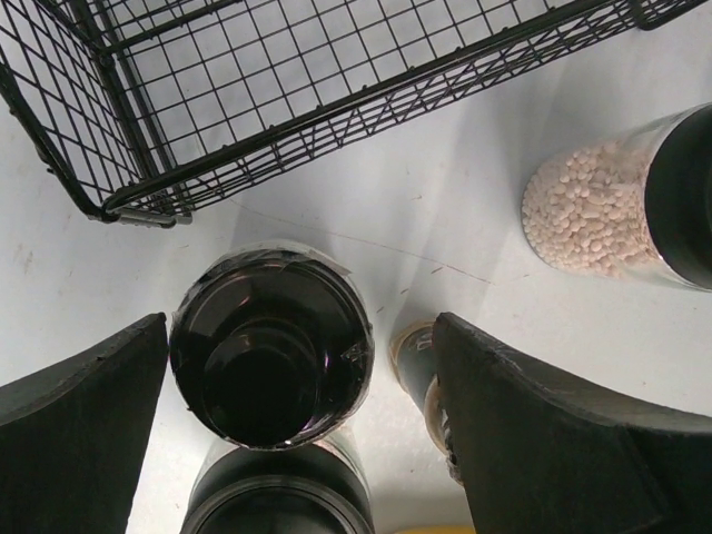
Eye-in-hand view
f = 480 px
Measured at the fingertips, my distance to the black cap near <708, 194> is 12.5 centimeters.
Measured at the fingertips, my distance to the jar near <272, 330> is 4.8 centimeters.
